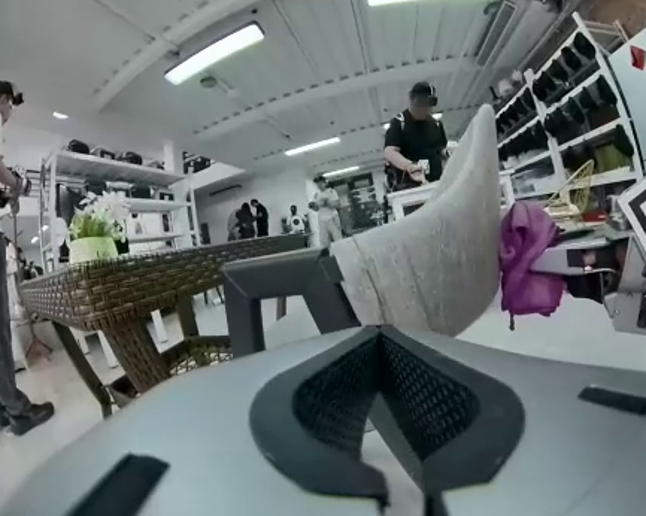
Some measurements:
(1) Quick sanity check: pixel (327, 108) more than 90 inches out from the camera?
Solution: yes
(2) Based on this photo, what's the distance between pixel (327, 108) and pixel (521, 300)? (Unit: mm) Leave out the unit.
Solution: 4390
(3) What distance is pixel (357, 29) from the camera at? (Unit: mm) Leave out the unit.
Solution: 1781
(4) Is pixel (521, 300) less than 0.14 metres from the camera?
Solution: no
